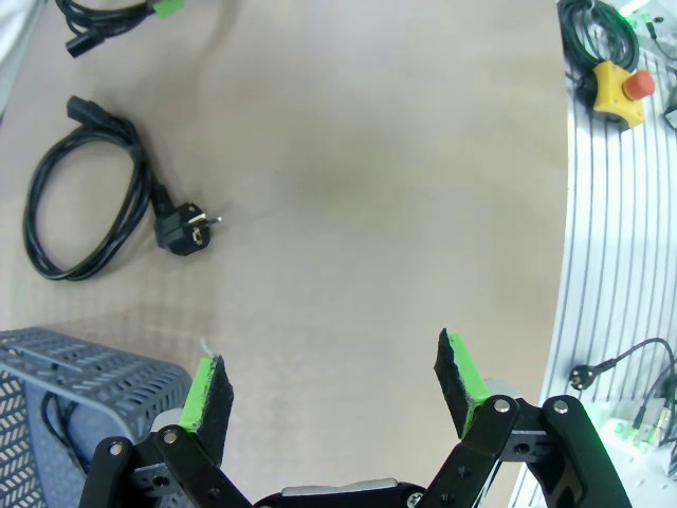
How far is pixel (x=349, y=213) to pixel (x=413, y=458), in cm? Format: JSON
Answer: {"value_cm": 21.5}
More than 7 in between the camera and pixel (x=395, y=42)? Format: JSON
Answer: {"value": true}
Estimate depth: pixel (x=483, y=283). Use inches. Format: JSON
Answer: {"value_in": 11.8}
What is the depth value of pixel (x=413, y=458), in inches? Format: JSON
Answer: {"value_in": 11.7}
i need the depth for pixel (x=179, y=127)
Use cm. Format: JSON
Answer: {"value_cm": 29.6}
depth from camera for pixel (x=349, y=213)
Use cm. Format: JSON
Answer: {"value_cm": 29.8}
